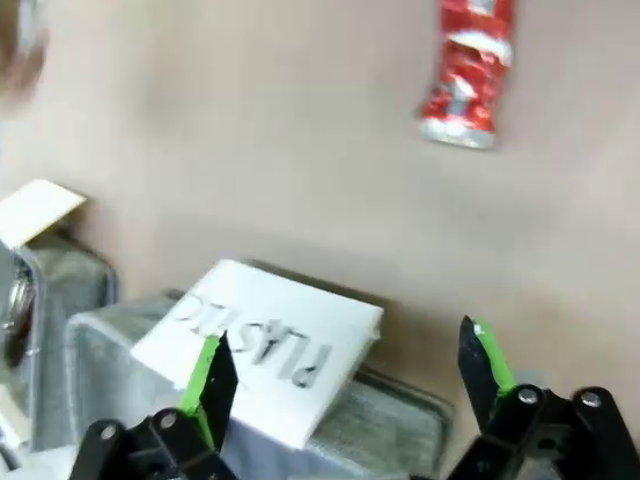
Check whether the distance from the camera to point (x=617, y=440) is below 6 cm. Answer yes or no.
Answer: No.
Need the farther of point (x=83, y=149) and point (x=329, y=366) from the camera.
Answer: Point (x=83, y=149).
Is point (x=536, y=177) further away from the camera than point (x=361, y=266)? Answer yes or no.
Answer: No.
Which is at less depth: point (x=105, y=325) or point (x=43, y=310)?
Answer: Point (x=105, y=325).
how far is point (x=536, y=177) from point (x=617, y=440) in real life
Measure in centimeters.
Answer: 20 cm.
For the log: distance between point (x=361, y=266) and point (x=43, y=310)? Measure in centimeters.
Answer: 28 cm.
